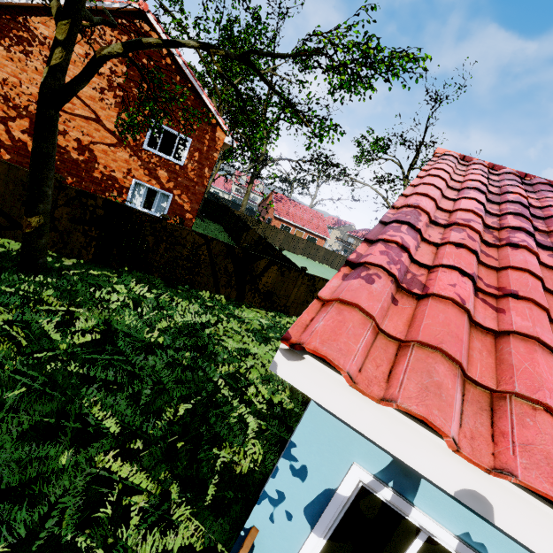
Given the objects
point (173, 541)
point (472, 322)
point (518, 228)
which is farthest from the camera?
point (173, 541)

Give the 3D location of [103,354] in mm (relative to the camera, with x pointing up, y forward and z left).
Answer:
(-1687, 6146, 3747)

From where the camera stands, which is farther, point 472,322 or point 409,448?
point 472,322

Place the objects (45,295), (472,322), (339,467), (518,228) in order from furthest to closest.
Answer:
(45,295) → (518,228) → (339,467) → (472,322)

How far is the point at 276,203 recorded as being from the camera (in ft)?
145

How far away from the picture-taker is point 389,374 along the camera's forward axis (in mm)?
1650

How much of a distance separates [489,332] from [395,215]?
1592 mm

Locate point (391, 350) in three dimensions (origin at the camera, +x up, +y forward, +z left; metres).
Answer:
(-0.47, 1.80, -0.73)

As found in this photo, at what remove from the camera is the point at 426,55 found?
6935mm

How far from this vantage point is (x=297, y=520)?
246 cm

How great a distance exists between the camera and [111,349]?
677 centimetres

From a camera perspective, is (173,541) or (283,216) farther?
(283,216)

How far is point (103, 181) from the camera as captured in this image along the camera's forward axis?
14116mm

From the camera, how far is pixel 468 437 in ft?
4.73

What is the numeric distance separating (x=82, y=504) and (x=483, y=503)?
472cm

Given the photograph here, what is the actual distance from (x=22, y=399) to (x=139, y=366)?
194cm

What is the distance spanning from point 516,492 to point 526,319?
1223mm

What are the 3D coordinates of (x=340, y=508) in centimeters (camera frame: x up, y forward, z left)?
(-187, 229, -51)

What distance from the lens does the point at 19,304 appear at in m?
6.73

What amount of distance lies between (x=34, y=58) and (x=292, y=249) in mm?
29892

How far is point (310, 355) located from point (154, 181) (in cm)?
1564

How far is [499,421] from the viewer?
59.6 inches
